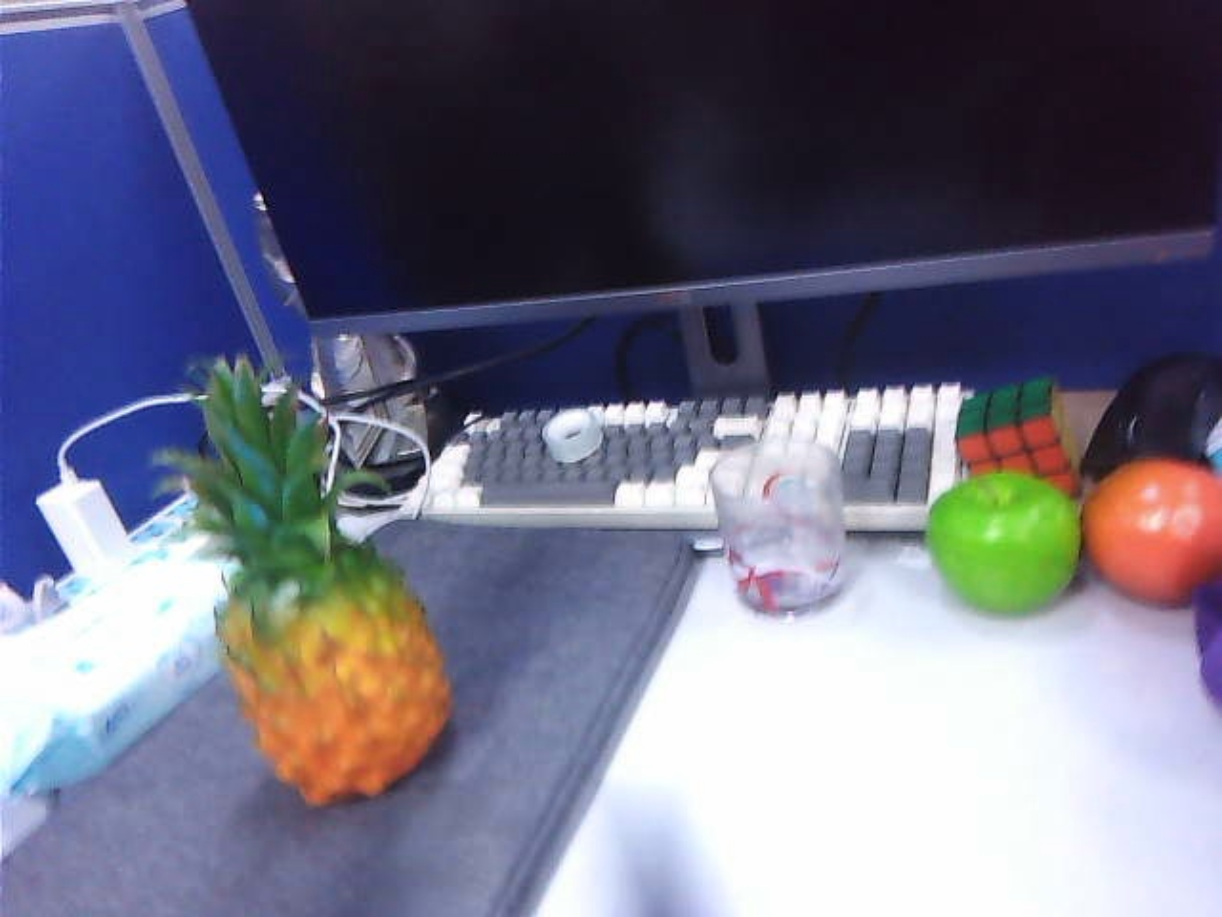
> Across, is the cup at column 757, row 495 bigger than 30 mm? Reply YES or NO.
YES.
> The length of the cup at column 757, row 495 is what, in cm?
About 10.7 cm, I think.
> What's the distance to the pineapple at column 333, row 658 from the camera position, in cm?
Roughly 40.4 cm.
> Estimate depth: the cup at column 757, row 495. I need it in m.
0.520 m, roughly.
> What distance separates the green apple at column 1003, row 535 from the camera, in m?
That's 0.466 m.
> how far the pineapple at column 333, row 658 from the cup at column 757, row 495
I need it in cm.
Just about 25.4 cm.
